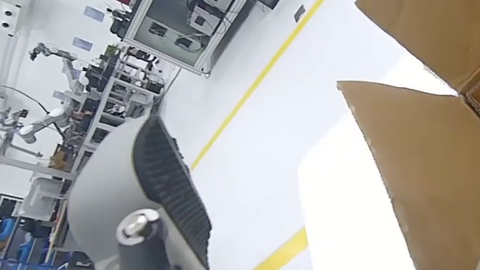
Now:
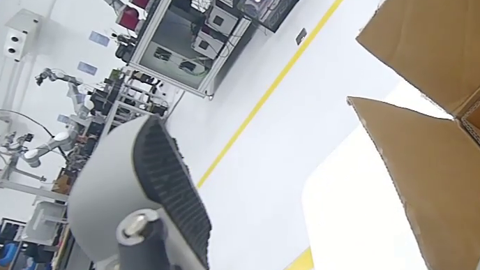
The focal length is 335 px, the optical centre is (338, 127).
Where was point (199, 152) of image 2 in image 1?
[195, 130]
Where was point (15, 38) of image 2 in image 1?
[8, 12]
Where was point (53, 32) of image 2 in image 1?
[47, 6]
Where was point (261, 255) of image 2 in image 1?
[257, 233]
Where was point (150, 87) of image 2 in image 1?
[146, 64]
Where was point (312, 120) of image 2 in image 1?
[309, 99]
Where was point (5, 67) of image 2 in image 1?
out of view
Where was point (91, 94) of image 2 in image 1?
[86, 70]
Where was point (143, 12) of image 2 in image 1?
out of view
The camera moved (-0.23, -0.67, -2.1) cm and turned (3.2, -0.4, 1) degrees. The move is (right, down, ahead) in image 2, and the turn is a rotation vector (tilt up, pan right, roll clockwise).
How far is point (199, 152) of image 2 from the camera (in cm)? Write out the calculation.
In image 1: (195, 130)
Lens distortion: small
Without the rotation = (195, 130) rotated by (-3.2, 0.4, -1) degrees = (198, 151)
Parallax in x = 198 − 199 = -1 px, too small to triangulate
Estimated depth ≈ 331.4 cm
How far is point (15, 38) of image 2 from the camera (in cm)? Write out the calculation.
In image 1: (8, 12)
Lens distortion: too large to triangulate
Estimated depth ≈ 532.1 cm
